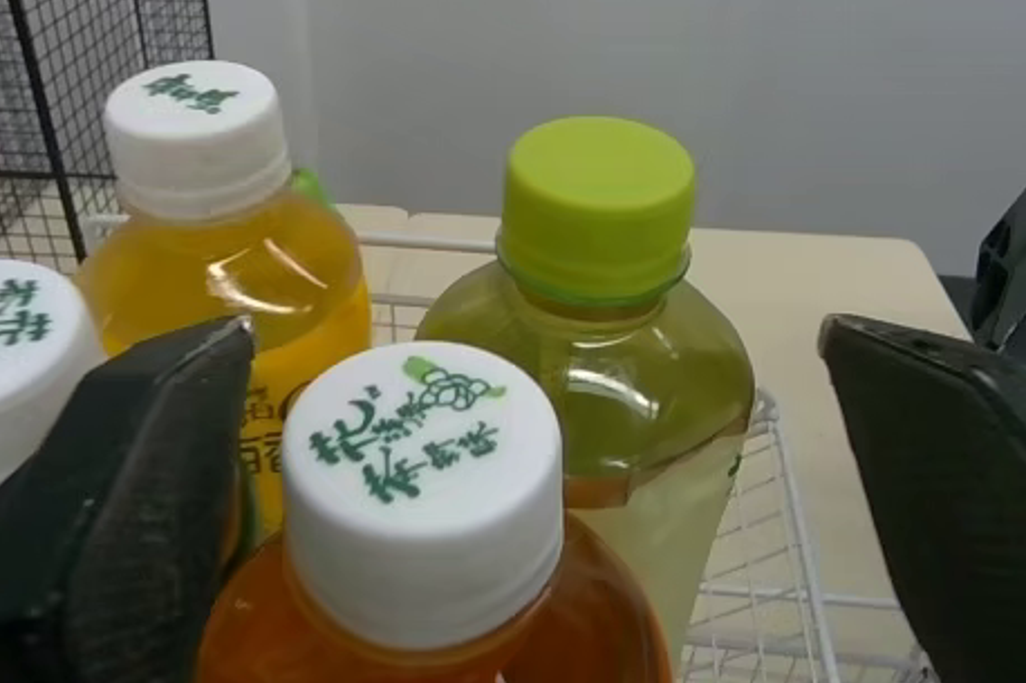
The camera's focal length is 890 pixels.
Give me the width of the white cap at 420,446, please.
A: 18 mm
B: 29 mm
B
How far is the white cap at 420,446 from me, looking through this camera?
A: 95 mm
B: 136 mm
A
